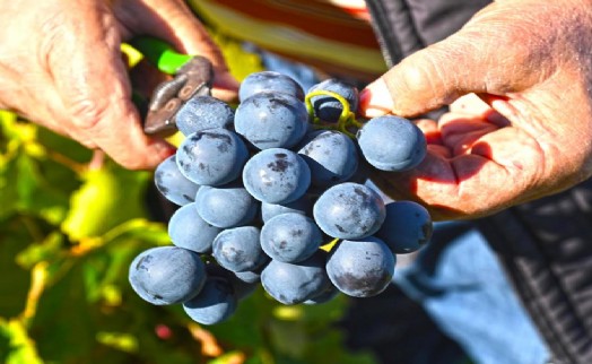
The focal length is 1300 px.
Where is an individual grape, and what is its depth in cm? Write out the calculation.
Location: (166, 275)
Edge pixels: (129, 276), (205, 274)
Apparent size = sqrt((205 - 129)^2 + (276 - 274)^2) = 76 px
Physical size ≈ 2.7 cm
Distance = focal length * physical size / apparent size = 1300 * 2.7 / 76 = 46.2 cm
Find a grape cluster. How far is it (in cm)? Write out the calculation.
Location: (280, 200)
Edge pixels: (131, 263), (425, 141)
Apparent size = sqrt((425 - 131)^2 + (263 - 141)^2) = 318 px
Physical size ≈ 11.2 cm
Distance = focal length * physical size / apparent size = 1300 * 11.2 / 318 = 45.8 cm
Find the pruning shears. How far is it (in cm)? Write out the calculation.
Location: (175, 87)
Edge pixels: (167, 133), (174, 50)
Apparent size = sqrt((174 - 167)^2 + (133 - 50)^2) = 83 px
Physical size ≈ 3.4 cm
Distance = focal length * physical size / apparent size = 1300 * 3.4 / 83 = 53.3 cm
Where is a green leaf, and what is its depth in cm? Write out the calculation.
Location: (105, 201)
Edge pixels: (64, 232), (146, 172)
Apparent size = sqrt((146 - 64)^2 + (232 - 172)^2) = 102 px
Physical size ≈ 5.5 cm
Distance = focal length * physical size / apparent size = 1300 * 5.5 / 102 = 70.1 cm
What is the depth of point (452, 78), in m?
0.48
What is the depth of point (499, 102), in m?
0.50
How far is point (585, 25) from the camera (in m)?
0.51
